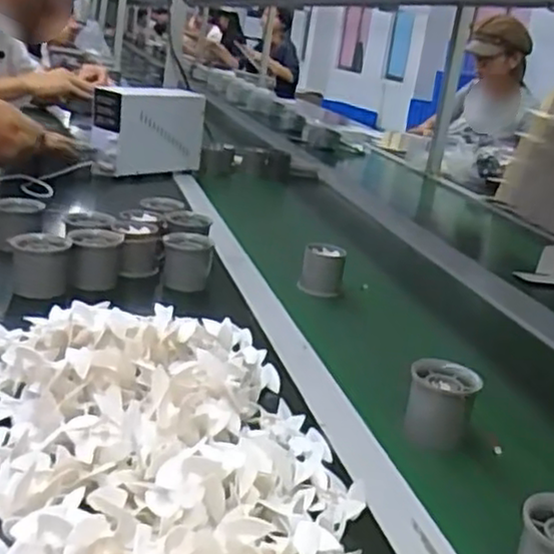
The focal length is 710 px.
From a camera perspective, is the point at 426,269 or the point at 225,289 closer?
the point at 225,289

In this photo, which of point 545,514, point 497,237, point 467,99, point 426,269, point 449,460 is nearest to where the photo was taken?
point 545,514

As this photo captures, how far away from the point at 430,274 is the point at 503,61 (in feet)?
4.981

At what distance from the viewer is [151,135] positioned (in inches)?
51.98

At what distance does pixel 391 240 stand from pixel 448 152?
0.820 meters

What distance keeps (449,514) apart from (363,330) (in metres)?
0.347

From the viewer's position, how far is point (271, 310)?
2.556ft

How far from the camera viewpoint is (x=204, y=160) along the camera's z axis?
147.0 cm

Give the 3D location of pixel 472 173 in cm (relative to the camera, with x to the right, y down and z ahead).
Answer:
(51.6, -27.3, 183.8)

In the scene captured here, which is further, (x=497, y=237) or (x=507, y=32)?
(x=507, y=32)

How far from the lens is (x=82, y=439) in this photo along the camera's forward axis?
0.439 m

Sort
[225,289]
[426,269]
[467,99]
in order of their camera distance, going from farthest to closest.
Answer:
[467,99]
[426,269]
[225,289]

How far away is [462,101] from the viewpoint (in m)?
2.254

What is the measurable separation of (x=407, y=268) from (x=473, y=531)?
56.8cm

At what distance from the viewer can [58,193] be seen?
1.165 m

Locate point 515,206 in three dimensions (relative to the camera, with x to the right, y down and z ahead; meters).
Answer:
(0.526, -0.155, 1.529)

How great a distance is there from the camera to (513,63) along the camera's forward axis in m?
2.267

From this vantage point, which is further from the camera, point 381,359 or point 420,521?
point 381,359

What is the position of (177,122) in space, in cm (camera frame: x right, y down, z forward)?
(-18.3, -28.9, 134.7)

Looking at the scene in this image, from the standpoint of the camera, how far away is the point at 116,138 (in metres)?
1.258

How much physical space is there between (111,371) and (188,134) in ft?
3.054

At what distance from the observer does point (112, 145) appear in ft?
4.137

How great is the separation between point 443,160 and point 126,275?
130.2 centimetres
